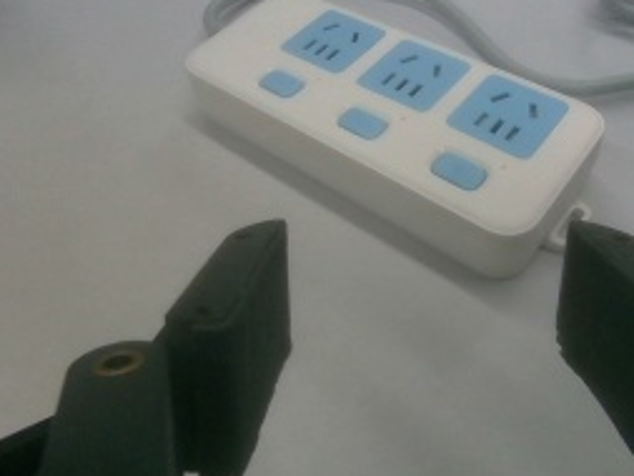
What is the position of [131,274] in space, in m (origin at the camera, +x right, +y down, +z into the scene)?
(-0.069, 0.013, 0.213)

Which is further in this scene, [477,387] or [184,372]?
[477,387]

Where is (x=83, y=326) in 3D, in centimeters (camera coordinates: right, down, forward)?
(-8.2, 3.1, 20.4)

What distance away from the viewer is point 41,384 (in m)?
0.193

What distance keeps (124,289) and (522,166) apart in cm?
15.0

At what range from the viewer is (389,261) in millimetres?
198

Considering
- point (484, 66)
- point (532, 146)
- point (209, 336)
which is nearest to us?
point (209, 336)

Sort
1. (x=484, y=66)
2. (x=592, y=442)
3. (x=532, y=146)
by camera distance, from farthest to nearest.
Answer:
(x=484, y=66)
(x=532, y=146)
(x=592, y=442)

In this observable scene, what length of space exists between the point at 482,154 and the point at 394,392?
84mm

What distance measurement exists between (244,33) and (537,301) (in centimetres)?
16.8

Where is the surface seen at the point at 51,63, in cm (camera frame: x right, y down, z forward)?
(-13.8, -9.2, 29.8)

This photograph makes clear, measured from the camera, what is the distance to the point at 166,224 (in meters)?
0.225

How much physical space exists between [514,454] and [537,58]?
0.597 feet

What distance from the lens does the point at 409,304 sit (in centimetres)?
18.7

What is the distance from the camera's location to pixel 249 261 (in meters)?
0.086

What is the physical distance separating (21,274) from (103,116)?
8.6 centimetres

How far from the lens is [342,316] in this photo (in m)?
0.188

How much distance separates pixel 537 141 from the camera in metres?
0.181

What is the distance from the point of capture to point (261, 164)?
0.235m

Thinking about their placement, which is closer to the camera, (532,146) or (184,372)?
(184,372)

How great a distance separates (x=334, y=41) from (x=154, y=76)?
0.101 m

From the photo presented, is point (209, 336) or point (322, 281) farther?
point (322, 281)

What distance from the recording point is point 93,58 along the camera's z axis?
0.296 metres
